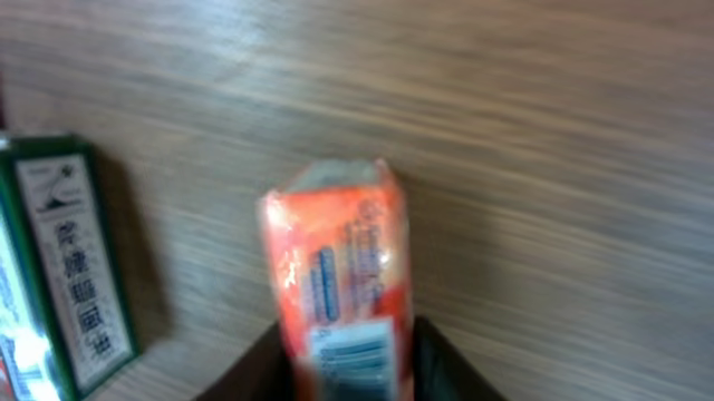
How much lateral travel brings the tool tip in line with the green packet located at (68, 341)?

left 0.098m

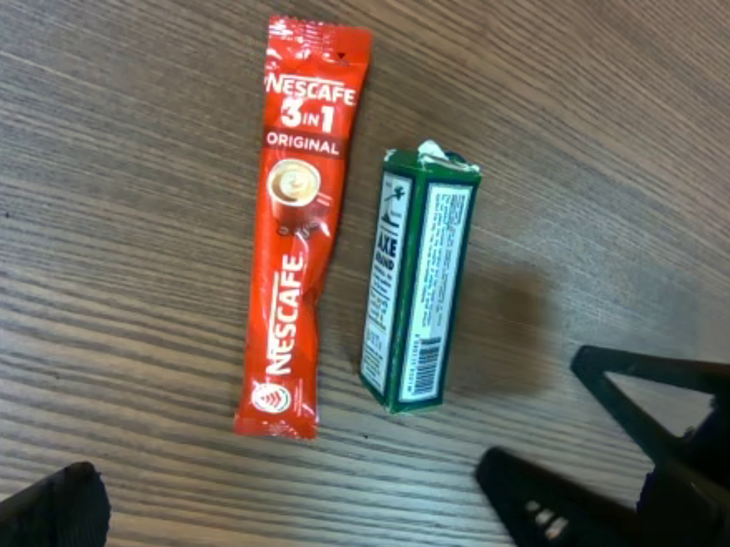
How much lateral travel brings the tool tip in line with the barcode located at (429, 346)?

right 0.020m

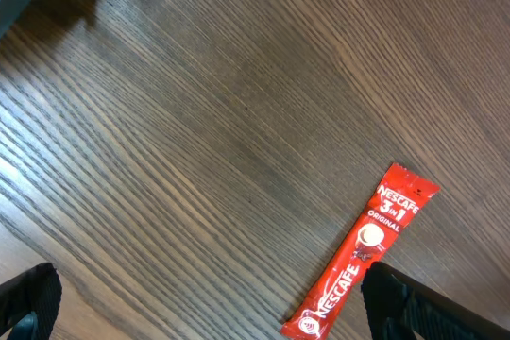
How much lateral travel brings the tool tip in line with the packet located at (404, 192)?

right 0.136m

